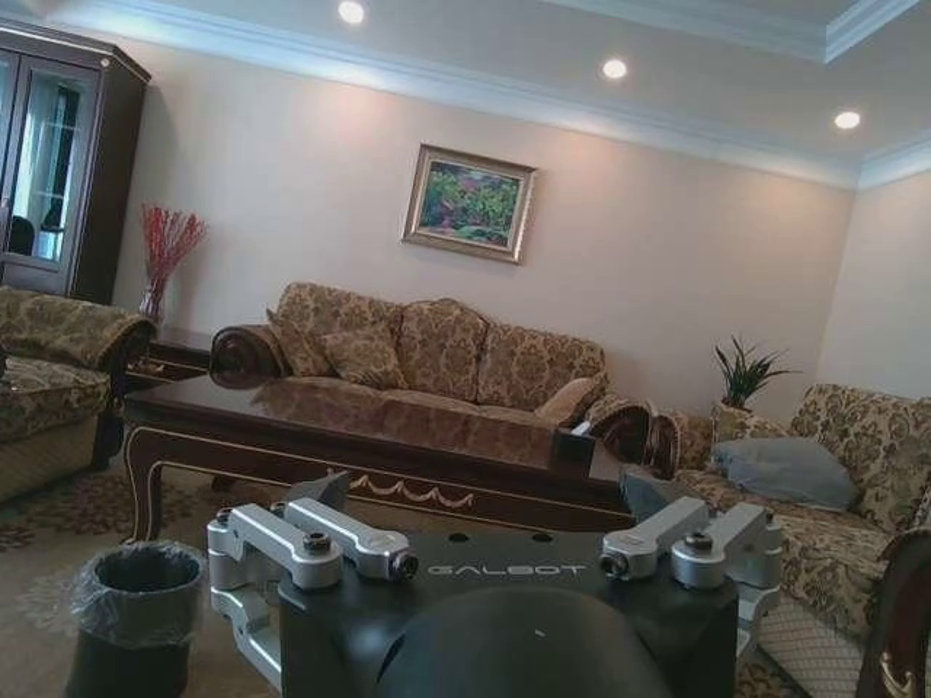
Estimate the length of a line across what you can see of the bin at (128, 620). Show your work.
Physical size: about 22.7 cm
Edge pixels: (74, 614), (194, 628)
Apparent size = sqrt((194 - 74)^2 + (628 - 614)^2) = 121 px
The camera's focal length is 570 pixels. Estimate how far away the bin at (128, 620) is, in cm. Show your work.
Distance from the camera = focal length * physical size / apparent size = 570 * 22.7 / 121 = 106.9 cm
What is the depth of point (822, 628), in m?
1.595
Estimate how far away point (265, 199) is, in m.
3.694
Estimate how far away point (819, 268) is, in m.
3.859
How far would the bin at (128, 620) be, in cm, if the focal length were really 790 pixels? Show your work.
Distance from the camera = focal length * physical size / apparent size = 790 * 22.7 / 121 = 148.2 cm
